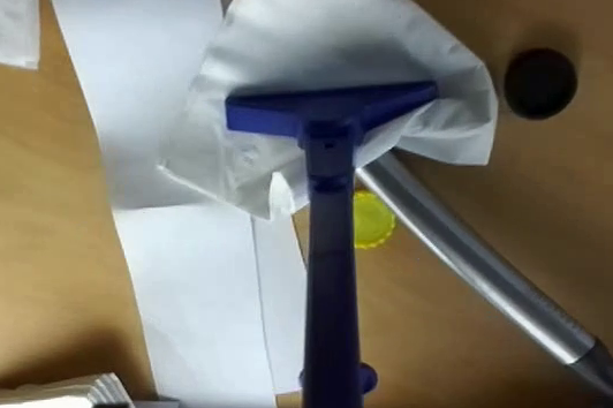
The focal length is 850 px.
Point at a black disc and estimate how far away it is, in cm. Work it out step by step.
Location: (538, 84)
Endpoints: (502, 84), (576, 84)
Size in the image = 576 - 502 = 74 px
Actual size: about 3.2 cm
Depth = focal length * actual size / size in the image = 850 * 3.2 / 74 = 36.8 cm
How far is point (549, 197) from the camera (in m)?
0.427
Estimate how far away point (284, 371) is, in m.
0.514
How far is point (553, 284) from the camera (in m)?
0.457
